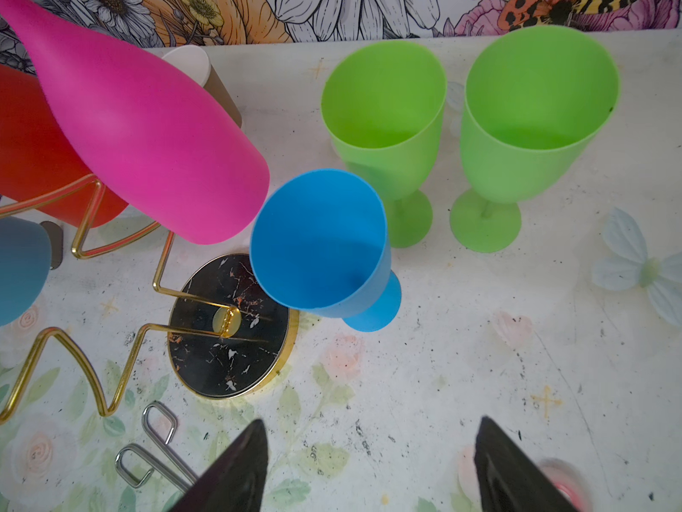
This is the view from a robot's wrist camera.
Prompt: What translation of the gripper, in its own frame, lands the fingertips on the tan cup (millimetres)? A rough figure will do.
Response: 220 millimetres left, 148 millimetres up, 364 millimetres forward

